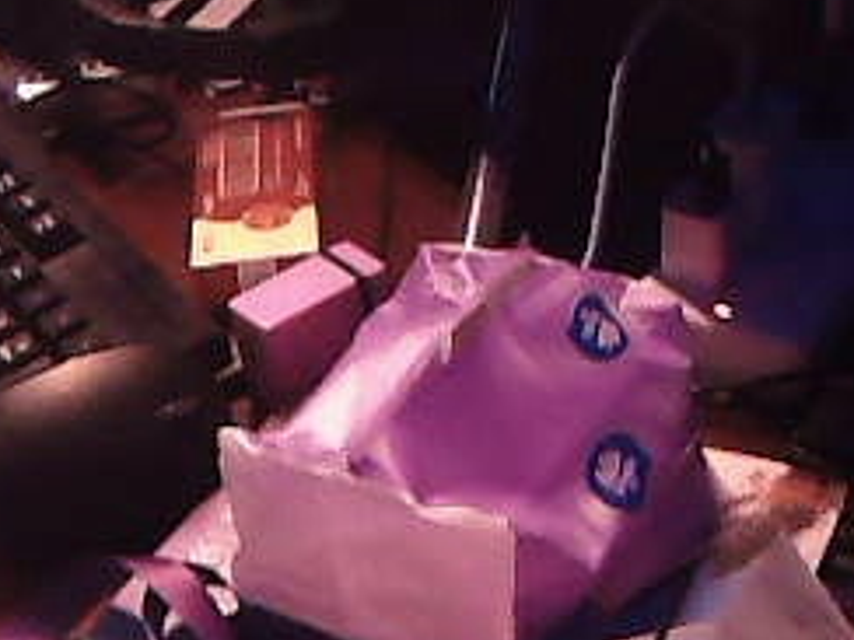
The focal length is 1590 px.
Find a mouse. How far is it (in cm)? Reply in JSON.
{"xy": [78, 456], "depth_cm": 51.4}
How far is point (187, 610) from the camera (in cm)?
48.9
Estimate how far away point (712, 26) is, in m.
0.514
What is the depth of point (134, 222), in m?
0.666
